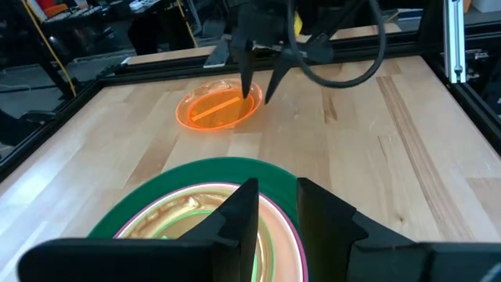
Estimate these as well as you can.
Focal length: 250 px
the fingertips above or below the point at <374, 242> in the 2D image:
Above.
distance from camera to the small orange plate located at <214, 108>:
47 cm.
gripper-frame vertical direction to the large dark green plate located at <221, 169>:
Down.
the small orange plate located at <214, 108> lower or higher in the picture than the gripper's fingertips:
Higher.
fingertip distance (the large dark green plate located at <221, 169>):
19 cm.
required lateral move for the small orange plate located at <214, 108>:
Left.
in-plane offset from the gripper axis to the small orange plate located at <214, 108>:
Left: 8 cm and down: 4 cm.
